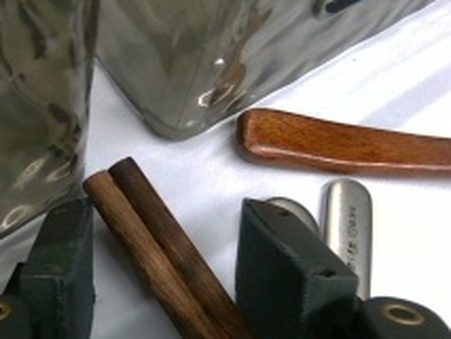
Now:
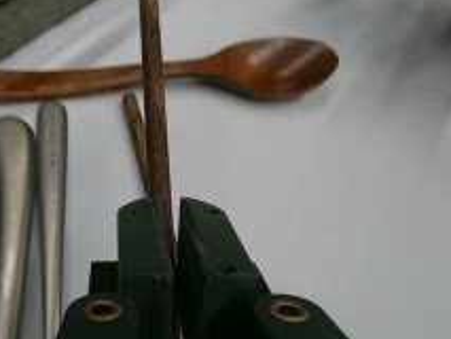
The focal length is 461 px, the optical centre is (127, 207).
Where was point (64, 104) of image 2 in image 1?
[369, 189]
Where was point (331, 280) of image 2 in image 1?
out of view
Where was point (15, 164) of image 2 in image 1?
hidden
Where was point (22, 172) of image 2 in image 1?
hidden
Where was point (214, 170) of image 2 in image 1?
out of view
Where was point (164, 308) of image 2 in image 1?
on the gripper
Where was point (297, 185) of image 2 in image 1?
out of view
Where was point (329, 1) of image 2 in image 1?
out of view
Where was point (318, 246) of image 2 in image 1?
out of view
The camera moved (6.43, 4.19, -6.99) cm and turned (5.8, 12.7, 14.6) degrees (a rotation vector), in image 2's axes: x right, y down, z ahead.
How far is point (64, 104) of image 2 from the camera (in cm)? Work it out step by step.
Same point in image 1: (369, 189)
Lens distortion: small
Without the rotation = (369, 189) rotated by (-5.8, -12.7, -14.6) degrees = (245, 192)
Parallax in x = 245 - 64 = 181 px
Pixels from centre = 245 - 127 = 118 px
Depth = (focal length × move right - pixels from centre × move ahead) / parallax = (461 × 6.43 - 118 × (-6.99)) / 181 = (2964.23 - (-824.82)) / 181 = 3789.05 / 181 = 20.9 cm
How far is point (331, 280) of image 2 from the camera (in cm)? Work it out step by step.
Same point in image 1: out of view, so can't triangulate
Depth by eye ≈ 18.8 cm
